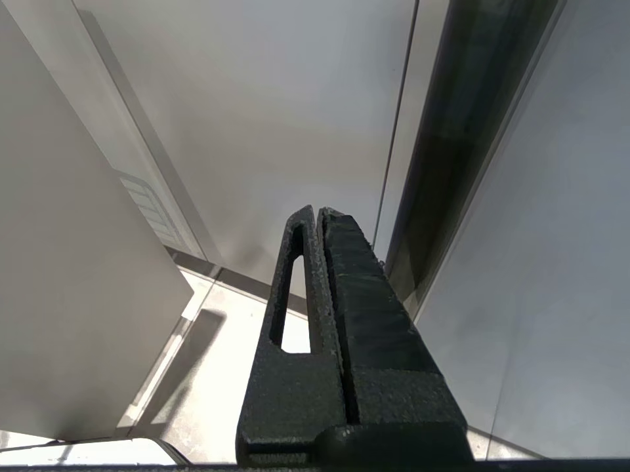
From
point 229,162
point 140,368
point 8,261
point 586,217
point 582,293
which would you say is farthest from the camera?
point 140,368

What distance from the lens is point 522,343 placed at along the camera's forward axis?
0.408 m

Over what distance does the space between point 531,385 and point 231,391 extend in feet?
1.760

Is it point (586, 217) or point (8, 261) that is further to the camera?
point (8, 261)

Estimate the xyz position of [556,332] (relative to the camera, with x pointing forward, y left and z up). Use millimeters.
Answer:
(369, -203, -81)

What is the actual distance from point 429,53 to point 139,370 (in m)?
0.670

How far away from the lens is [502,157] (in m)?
0.244

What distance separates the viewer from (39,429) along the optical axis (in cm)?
51.7

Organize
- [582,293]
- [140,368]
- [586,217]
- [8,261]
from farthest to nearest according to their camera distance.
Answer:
[140,368] → [8,261] → [582,293] → [586,217]

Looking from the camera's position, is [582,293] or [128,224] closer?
[582,293]

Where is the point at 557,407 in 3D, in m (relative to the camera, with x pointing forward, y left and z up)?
(0.494, -0.274, -0.195)

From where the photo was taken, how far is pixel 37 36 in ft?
1.394

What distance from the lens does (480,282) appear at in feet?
1.148

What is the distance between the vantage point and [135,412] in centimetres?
77.9

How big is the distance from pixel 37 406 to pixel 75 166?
301mm

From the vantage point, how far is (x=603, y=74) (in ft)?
0.615

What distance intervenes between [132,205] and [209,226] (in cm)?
14.9

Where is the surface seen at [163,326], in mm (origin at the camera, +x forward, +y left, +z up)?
(737, 273, -162)

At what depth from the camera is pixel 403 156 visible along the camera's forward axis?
1.280ft

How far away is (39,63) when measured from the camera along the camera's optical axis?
352 millimetres

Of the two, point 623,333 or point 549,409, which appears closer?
point 623,333

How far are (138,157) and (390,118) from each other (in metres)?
0.378

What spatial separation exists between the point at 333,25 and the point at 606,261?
238 millimetres
